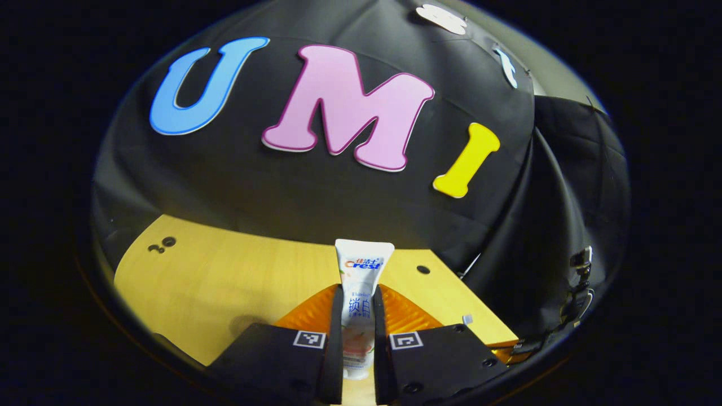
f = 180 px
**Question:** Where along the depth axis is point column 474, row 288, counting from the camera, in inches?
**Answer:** 28.1 inches.

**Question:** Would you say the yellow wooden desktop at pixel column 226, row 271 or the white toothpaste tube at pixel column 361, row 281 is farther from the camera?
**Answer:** The yellow wooden desktop, by depth.

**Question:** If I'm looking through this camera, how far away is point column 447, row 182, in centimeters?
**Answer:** It's roughly 53.8 centimeters from the lens.

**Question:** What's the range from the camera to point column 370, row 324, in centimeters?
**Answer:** I'd say 9.9 centimeters.

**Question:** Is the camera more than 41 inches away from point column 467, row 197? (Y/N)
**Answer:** N.

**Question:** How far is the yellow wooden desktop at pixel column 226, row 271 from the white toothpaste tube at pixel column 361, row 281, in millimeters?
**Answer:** Estimated: 405 millimeters.

